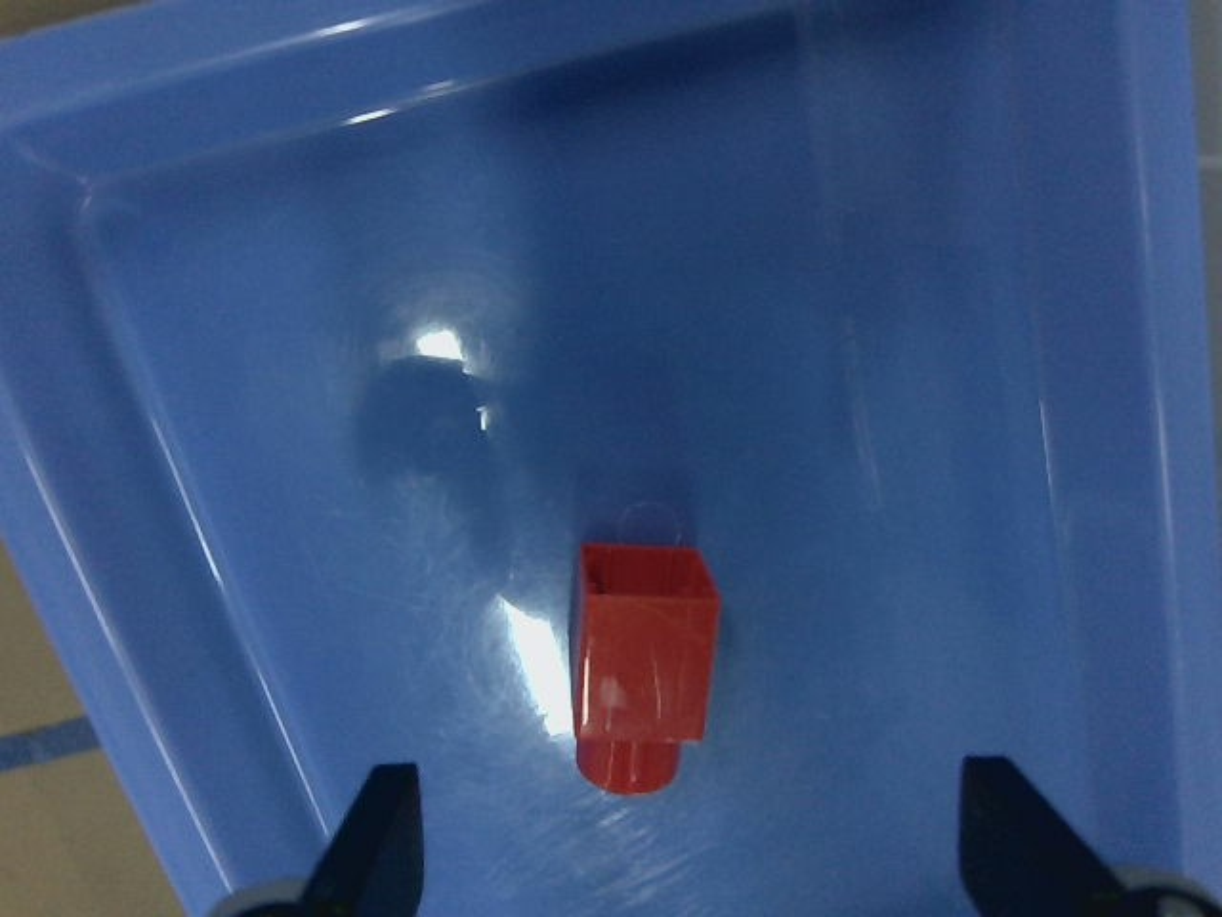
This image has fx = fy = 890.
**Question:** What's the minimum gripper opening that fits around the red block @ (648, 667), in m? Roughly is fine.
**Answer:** 0.03 m.

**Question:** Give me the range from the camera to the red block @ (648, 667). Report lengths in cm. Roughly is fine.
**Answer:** 20 cm.

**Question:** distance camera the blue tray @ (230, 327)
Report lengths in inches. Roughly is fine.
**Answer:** 8 in.

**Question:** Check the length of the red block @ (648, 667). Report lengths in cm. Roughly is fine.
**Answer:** 6 cm.

